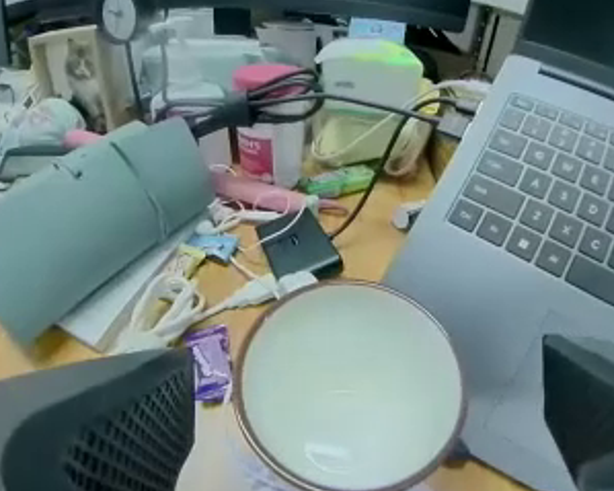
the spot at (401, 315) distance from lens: 11 centimetres
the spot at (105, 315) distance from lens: 20 centimetres
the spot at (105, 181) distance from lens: 20 centimetres
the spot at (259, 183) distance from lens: 30 centimetres
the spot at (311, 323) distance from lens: 11 centimetres
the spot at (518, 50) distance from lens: 17 centimetres
